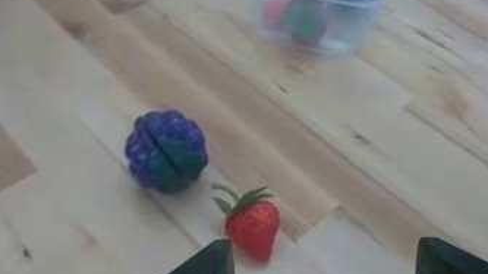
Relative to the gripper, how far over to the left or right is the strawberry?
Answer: Left: 27 mm.
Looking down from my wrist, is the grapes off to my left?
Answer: Yes.
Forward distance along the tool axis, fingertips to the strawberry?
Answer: 146 mm.
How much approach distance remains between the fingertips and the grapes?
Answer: 165 mm.
